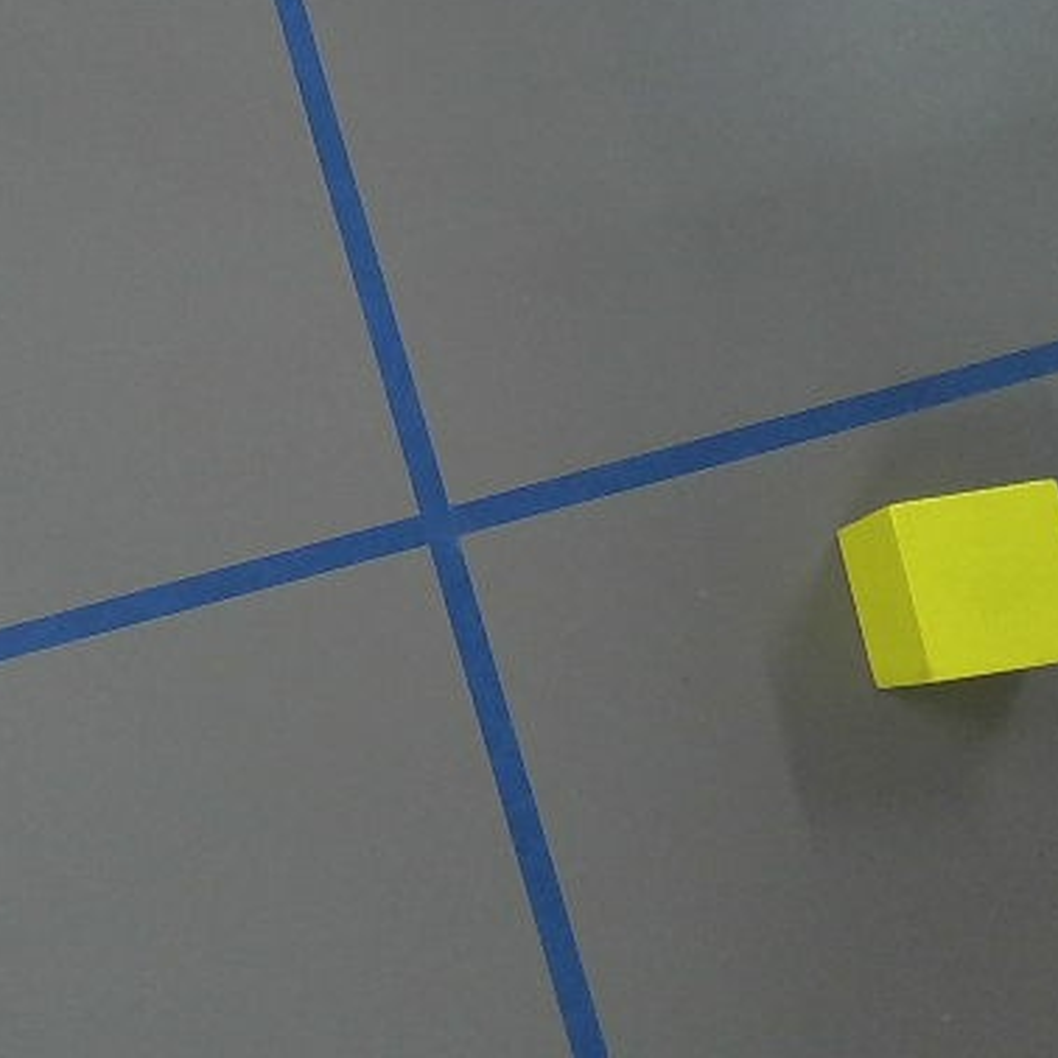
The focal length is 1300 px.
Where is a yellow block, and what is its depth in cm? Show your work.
Pixel: (964, 580)
Endpoints: (955, 496), (984, 673)
Size in the image = √((984 − 955)² + (673 − 496)²) = 179 px
Actual size ≈ 5.0 cm
Depth = focal length × actual size / size in the image = 1300 × 5.0 / 179 = 36.3 cm
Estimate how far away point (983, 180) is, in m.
0.447
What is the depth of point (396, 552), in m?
0.425
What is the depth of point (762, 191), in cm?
44.9
